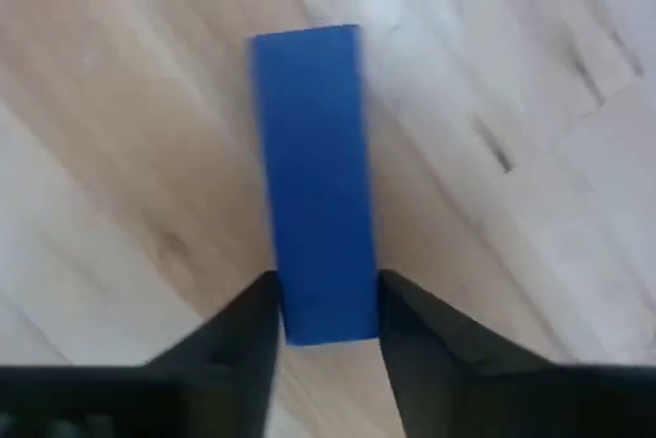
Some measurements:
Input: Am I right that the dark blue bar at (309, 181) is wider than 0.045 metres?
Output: No
